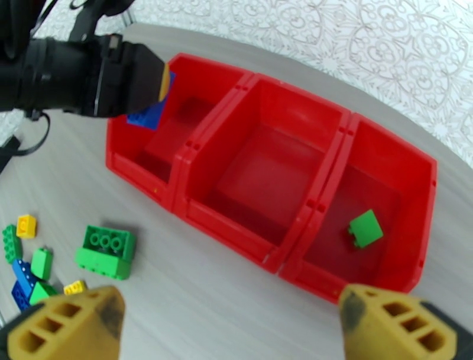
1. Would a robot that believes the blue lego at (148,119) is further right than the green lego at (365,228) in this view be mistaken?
yes
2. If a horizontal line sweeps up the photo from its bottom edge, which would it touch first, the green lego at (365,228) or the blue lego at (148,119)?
the green lego
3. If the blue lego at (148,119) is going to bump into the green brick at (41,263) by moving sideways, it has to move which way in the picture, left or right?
left
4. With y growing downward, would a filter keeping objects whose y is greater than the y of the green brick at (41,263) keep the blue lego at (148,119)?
no
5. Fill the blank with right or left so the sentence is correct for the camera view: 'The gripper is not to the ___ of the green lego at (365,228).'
right
